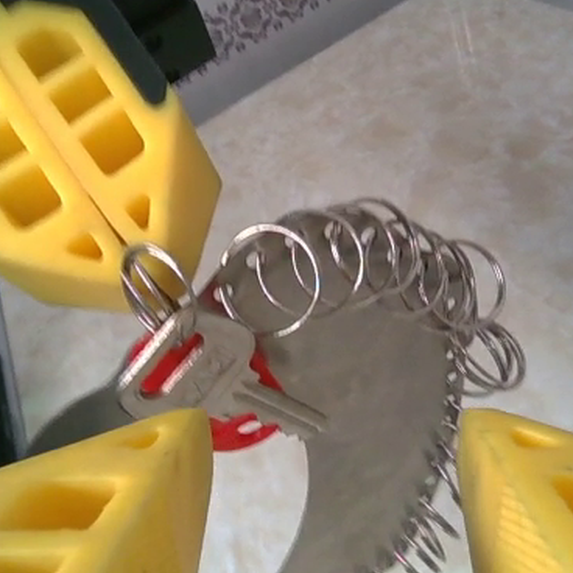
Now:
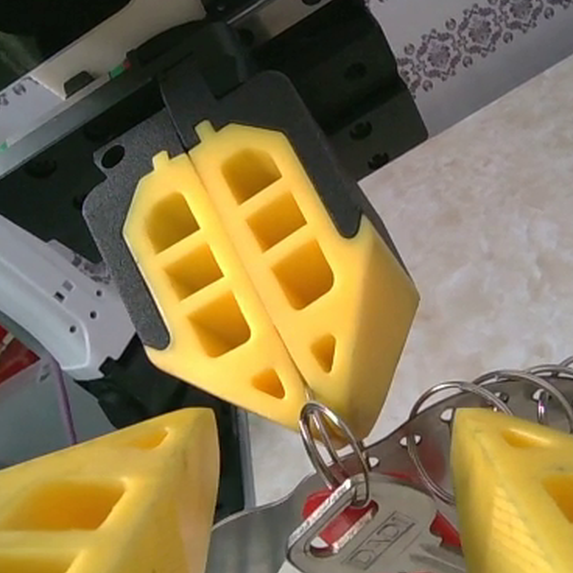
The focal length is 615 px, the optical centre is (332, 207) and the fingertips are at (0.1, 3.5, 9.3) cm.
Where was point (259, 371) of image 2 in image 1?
[73, 237]
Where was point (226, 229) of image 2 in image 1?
[26, 104]
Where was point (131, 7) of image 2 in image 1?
out of view
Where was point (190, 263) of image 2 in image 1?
out of view
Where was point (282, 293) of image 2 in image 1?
[92, 161]
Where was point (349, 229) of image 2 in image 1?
[156, 97]
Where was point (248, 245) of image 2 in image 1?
[52, 118]
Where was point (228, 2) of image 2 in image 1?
out of view
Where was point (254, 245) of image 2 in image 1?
[58, 117]
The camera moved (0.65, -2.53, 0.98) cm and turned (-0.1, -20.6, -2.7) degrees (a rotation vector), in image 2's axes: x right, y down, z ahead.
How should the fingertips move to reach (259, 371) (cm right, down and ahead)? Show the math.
Match in image 1: (73, 237)
Lens distortion: small
Without the rotation = (73, 237) rotated by (0.1, 20.6, 2.7) degrees = (307, 227)
Parallax in y = 227 - 371 = -144 px
Pixels from centre = 227 - 207 = 20 px
Depth = (focal length · move down - pixels from centre · move ahead) / parallax = (615 · (-2.53) - 20 · 0.98) / (-144) = (-1555.95 - 19.6) / (-144) = -1575.55 / (-144) = 10.9 cm
Right of the camera = (x - centre x) · depth / focal length = (259 - 332) · 10.9 / 615 = -1.3 cm
Down from the camera = (y - centre y) · depth / focal length = (371 - 207) · 10.9 / 615 = 2.9 cm
From the fingertips = (right, down, depth) - fingertips = (-1.3, 2.9, 10.9) - (0.1, 3.5, 9.3) = (-1.4, -0.6, 1.6) cm
Between the fingers? no
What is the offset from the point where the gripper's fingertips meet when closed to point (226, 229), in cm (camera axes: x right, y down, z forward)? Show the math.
Match in image 1: (26, 104)
Lens distortion: small
Without the rotation = (26, 104) rotated by (0.1, 20.6, 2.7) degrees = (273, 105)
Parallax in y = 105 - 229 = -124 px
Pixels from centre = 105 - 207 = -102 px
Depth = (focal length · move down - pixels from centre · move ahead) / parallax = (615 · (-2.53) - (-102) · 0.98) / (-124) = (-1555.95 - (-99.96)) / (-124) = -1455.99 / (-124) = 11.7 cm
Right of the camera = (x - centre x) · depth / focal length = (226 - 332) · 11.7 / 615 = -2.0 cm
Down from the camera = (y - centre y) · depth / focal length = (229 - 207) · 11.7 / 615 = 0.4 cm
From the fingertips = (right, down, depth) - fingertips = (-2.0, 0.4, 11.7) - (0.1, 3.5, 9.3) = (-2.1, -3.1, 2.4) cm
Between the fingers? no
